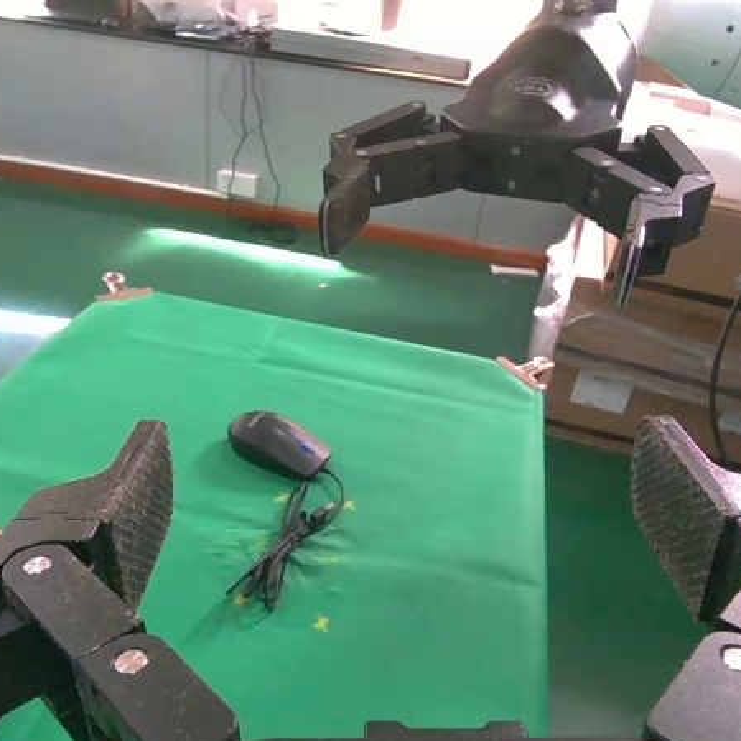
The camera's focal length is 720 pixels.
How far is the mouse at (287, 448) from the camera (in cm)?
72.7
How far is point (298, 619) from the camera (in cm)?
56.2
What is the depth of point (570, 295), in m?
1.838
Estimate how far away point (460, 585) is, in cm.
60.5
